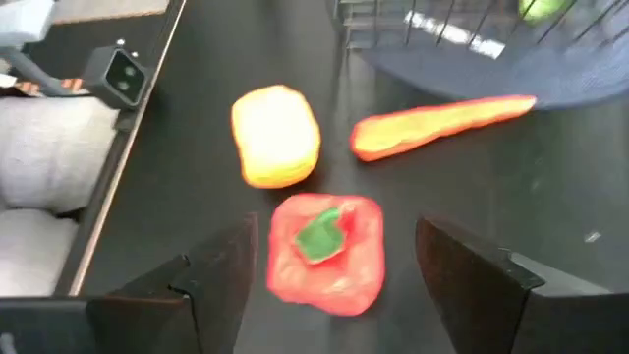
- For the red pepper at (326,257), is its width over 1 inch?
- Yes.
